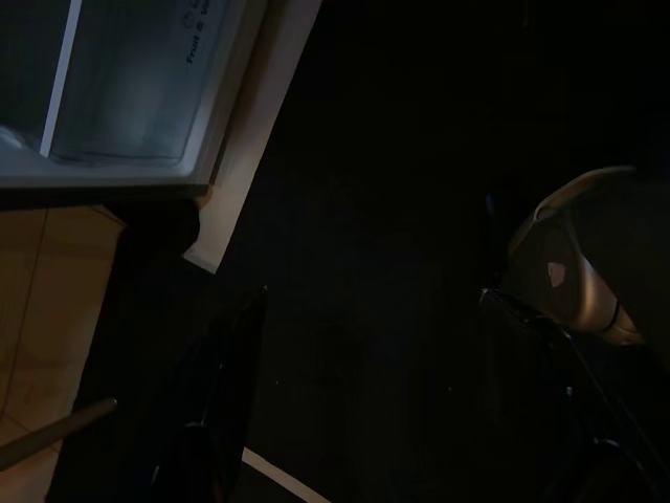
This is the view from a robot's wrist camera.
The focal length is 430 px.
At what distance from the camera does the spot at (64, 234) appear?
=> 84 cm.
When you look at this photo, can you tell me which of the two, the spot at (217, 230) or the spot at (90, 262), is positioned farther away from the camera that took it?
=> The spot at (90, 262).
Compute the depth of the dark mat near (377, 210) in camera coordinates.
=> 64 cm.
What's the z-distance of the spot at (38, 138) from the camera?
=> 45 cm.
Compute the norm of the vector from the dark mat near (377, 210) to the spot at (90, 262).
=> 59 cm.
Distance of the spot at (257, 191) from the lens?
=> 69 cm.
